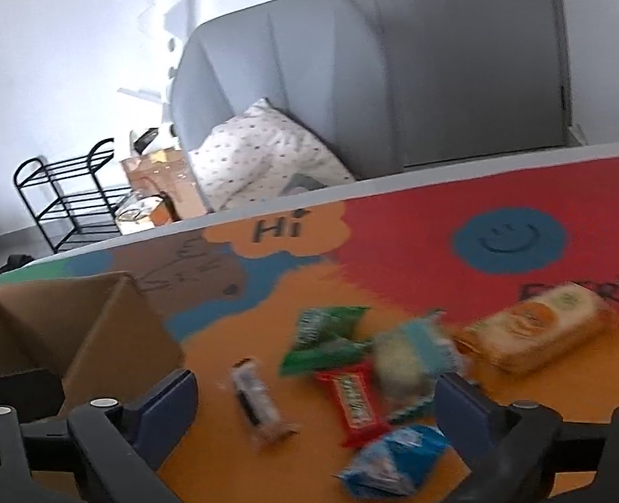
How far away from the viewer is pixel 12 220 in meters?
2.51

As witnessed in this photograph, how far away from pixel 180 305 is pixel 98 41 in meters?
1.89

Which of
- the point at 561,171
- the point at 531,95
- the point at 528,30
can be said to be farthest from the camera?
the point at 531,95

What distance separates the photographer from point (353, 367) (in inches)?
11.91

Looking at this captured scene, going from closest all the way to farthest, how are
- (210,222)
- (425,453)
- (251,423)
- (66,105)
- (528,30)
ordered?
(425,453), (251,423), (210,222), (528,30), (66,105)

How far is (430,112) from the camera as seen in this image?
6.224ft

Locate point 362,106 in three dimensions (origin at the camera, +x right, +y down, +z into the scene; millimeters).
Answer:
(104, -287, 942)

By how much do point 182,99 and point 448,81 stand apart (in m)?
1.20

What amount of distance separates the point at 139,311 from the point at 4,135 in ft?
8.17

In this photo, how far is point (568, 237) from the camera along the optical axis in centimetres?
35.9

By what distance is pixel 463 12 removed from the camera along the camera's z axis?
163.3cm

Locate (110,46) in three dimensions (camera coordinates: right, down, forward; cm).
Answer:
(-84.8, -88.0, 185.5)

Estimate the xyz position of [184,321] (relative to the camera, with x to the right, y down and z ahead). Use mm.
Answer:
(-107, 60, 409)

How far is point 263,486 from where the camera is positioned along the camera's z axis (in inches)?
10.26

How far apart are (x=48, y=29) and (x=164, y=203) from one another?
1.02m

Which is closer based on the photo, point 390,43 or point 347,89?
point 347,89

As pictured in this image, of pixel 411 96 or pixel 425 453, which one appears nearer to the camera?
pixel 425 453

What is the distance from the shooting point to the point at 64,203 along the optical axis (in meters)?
2.33

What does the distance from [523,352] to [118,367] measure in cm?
23.3

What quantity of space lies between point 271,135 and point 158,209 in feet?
3.22

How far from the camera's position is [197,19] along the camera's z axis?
69.51 inches

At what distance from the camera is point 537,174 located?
0.45 m

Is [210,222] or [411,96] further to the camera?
[411,96]
